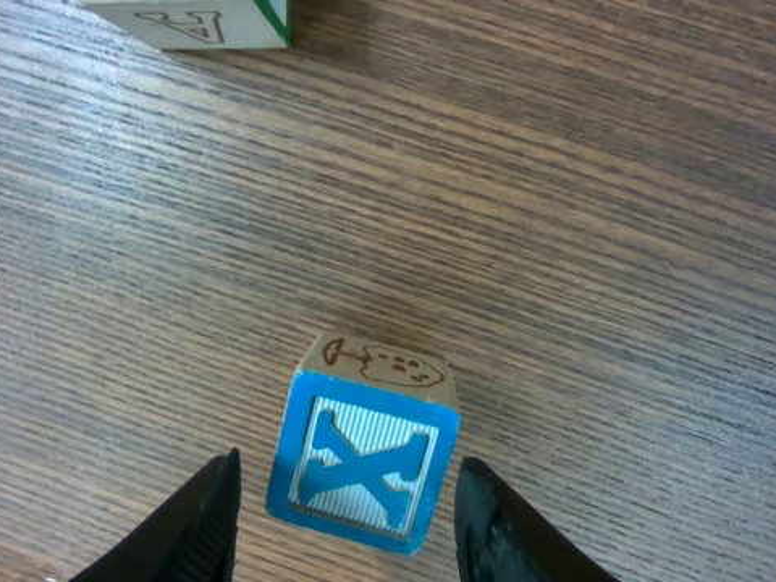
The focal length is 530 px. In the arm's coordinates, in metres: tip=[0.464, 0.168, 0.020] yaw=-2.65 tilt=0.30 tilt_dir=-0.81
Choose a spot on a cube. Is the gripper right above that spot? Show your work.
Cube: at (372, 419)
Going straight down, the gripper lands at: (346, 481)
Gap right in the image ≈ 0.005 m
Gap up in the image ≈ 0.016 m
Image right, in the arm's axes = (cos(yaw), sin(yaw)) = (cos(-2.65), sin(-2.65)) = (-0.882, -0.472)
Image up, in the arm's axes = (-sin(yaw), cos(yaw)) = (0.472, -0.882)
Move = gap right · image right + gap up · image up = 0.005 · (-0.882, -0.472) + 0.016 · (0.472, -0.882) = (0.003, -0.016) m
Goal = tip + move = (0.464, 0.168) + (0.003, -0.016) = (0.467, 0.152) m
Length of the move = √(0.003² + (-0.016)²) = 0.016 m
Lined up (within 0.02 m)? 0.016 < 0.02, so yes
